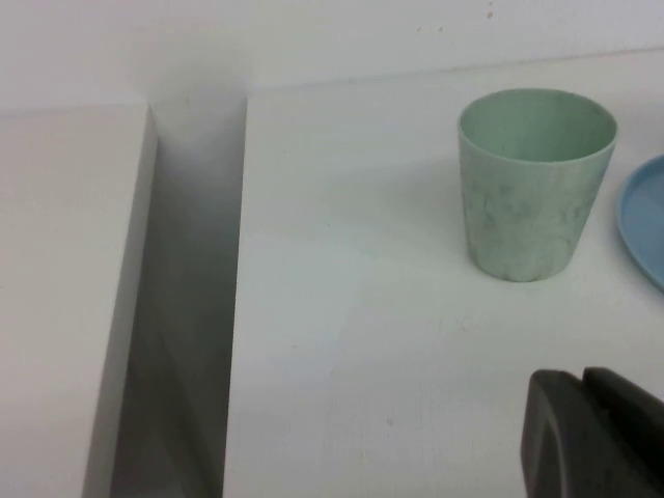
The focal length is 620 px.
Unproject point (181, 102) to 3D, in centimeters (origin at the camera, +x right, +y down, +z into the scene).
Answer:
(-14.5, -15.3, 62.0)

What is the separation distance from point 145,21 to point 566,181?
1.379ft

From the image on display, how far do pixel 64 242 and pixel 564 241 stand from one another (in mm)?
336

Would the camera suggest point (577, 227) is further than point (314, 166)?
No

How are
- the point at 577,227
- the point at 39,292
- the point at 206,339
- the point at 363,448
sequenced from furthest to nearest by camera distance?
the point at 206,339 → the point at 39,292 → the point at 577,227 → the point at 363,448

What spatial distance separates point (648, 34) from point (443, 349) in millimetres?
446

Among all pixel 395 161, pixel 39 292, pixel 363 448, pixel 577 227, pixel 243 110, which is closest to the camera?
pixel 363 448

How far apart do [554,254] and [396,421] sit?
13.3 cm

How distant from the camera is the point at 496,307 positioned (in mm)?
355

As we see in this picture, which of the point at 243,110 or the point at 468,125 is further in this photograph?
the point at 243,110

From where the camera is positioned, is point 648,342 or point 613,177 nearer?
point 648,342

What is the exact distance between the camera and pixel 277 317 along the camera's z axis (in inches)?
14.38

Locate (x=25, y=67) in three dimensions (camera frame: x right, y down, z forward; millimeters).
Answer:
(-283, -177, 590)

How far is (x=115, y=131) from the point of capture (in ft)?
1.916

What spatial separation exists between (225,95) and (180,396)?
1.438 feet

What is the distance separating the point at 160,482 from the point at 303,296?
529mm

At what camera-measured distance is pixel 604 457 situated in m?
0.081

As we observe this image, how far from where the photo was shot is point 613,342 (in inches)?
12.86

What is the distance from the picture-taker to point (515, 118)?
36.9 cm

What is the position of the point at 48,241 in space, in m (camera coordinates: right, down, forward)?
(-0.202, -0.012, 0.455)

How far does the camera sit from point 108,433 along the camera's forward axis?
0.341 m

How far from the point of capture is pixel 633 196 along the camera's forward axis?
0.422 metres

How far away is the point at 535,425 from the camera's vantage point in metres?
0.107
